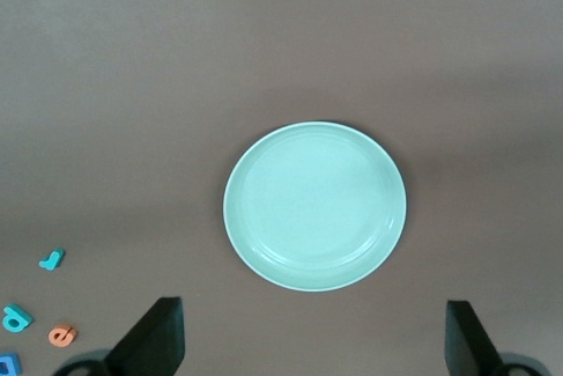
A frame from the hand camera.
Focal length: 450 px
### How far must I push the gripper forward so the fingertips line up with the green plate at (315, 206)?
0.340 metres

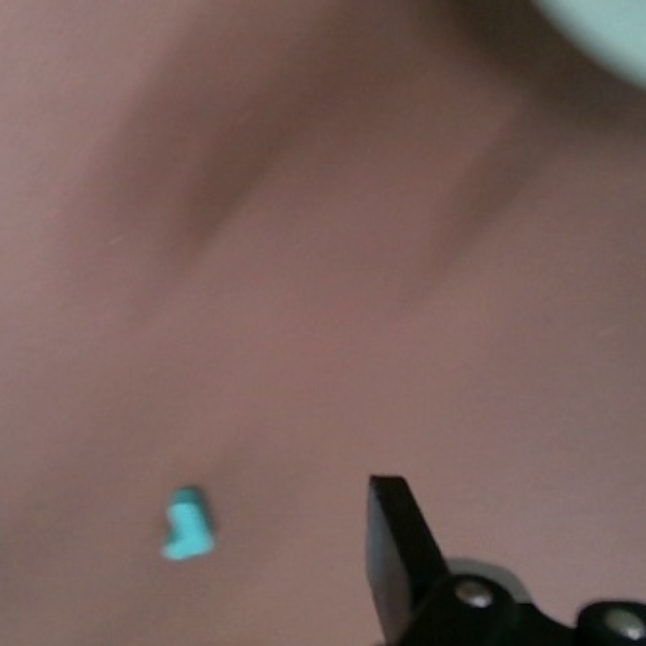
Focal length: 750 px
### How far must I push the gripper forward so the fingertips line up with the teal letter at (184, 525)?
0.098 metres

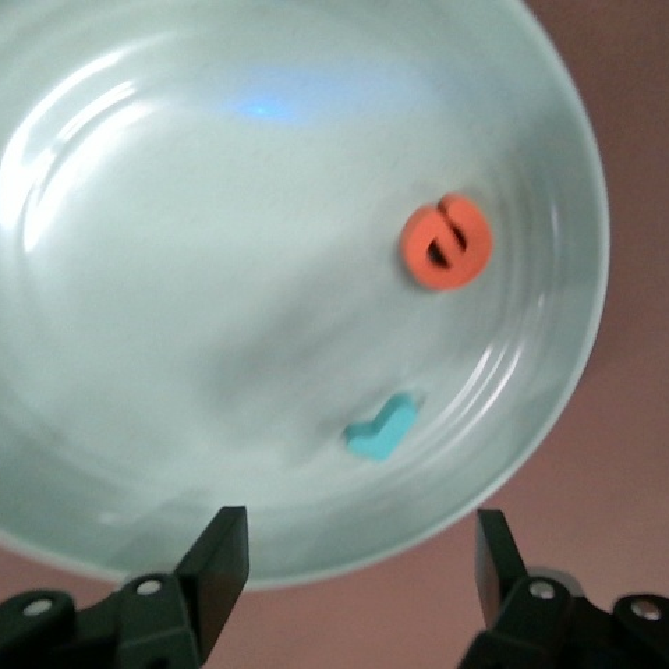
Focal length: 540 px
### How far must I push the gripper forward so the fingertips line up with the teal letter at (381, 428)?
0.023 metres

